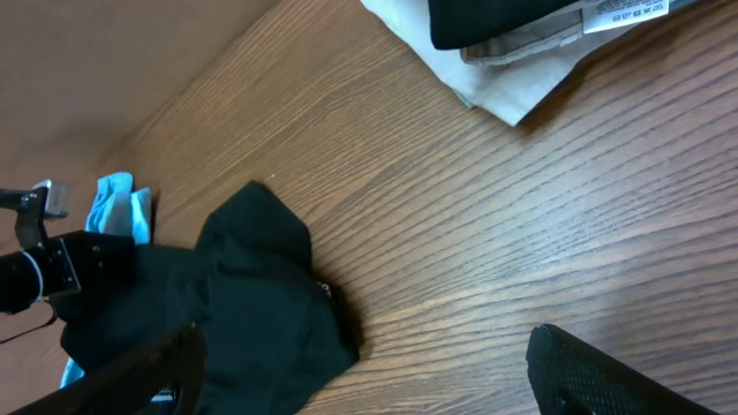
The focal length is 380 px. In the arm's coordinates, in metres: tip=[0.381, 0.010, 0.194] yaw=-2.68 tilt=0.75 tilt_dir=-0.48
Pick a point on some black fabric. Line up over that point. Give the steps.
Black fabric: at (234, 286)
Where the gripper would land: (503, 292)
Gap right in the image: about -0.232 m
Gap up in the image: about -0.001 m
Image right, in the arm's axes = (cos(yaw), sin(yaw)) = (cos(-2.68), sin(-2.68)) = (-0.895, -0.445)
Image up, in the arm's axes = (-sin(yaw), cos(yaw)) = (0.445, -0.895)
Move = gap right * image right + gap up * image up = -0.232 * (-0.895, -0.445) + (-0.001) * (0.445, -0.895) = (0.207, 0.104) m
New position = tip + move = (0.381, 0.010) + (0.207, 0.104) = (0.588, 0.114) m
Distance to move = sqrt(0.207^2 + 0.104^2) = 0.232 m
Lined up before moving (within 0.02 m)? 0.232 >= 0.02, so no
